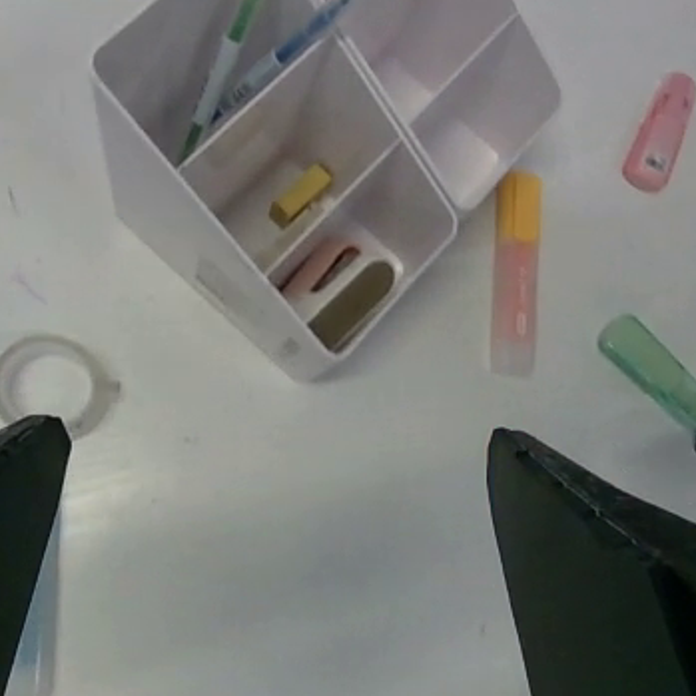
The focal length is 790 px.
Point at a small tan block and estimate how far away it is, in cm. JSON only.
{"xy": [300, 192], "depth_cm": 40.6}
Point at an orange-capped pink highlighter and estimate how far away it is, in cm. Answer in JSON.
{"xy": [517, 272], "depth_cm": 43.0}
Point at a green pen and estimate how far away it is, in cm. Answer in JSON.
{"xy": [244, 16], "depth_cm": 33.1}
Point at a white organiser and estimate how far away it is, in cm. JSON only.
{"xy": [200, 166], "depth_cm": 31.9}
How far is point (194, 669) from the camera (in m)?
0.37
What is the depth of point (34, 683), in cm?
35.3
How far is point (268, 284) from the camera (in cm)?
32.2
